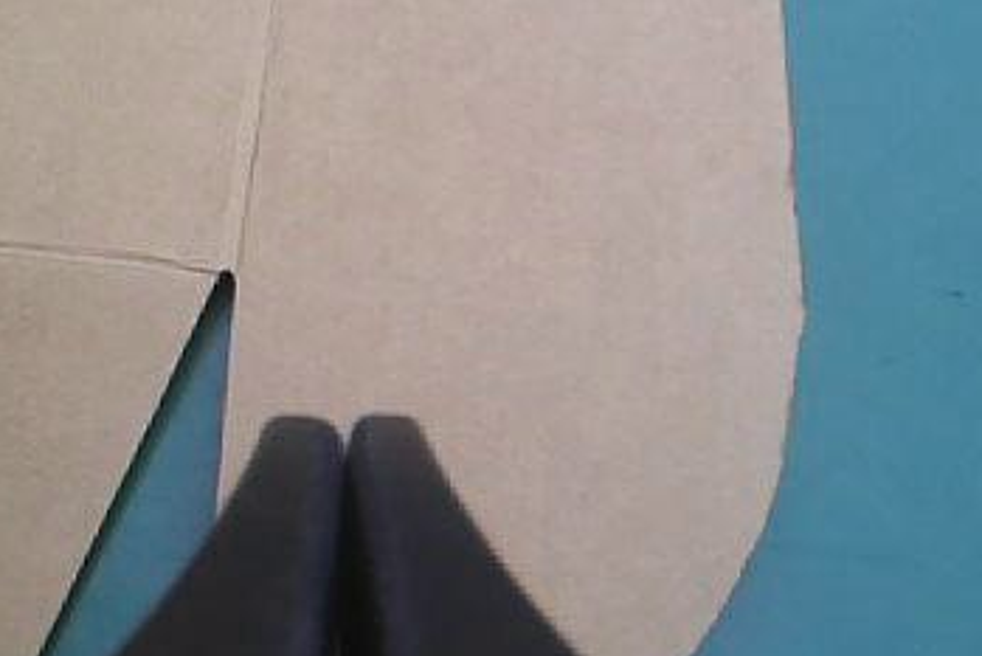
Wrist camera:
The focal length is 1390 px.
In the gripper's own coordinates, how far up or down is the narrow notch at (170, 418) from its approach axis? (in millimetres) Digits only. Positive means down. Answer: 51
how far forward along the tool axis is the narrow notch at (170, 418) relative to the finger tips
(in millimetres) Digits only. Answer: 98
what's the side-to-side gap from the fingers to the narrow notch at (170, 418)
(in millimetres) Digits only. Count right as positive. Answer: -28
